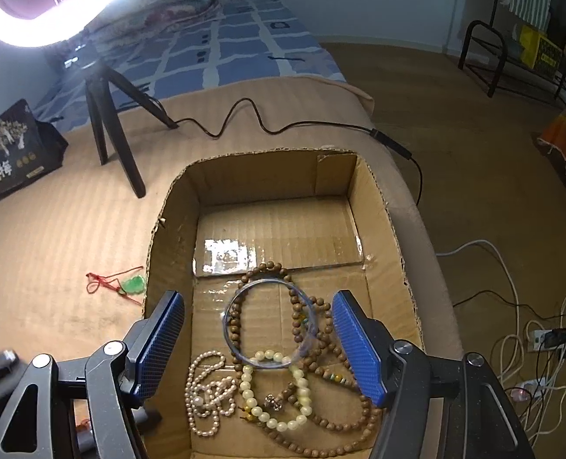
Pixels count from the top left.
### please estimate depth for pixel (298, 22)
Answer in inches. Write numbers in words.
twenty-seven inches

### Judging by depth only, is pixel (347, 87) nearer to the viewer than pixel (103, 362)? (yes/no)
no

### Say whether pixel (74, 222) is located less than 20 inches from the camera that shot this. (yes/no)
yes

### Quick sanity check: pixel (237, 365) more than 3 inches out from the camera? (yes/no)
yes

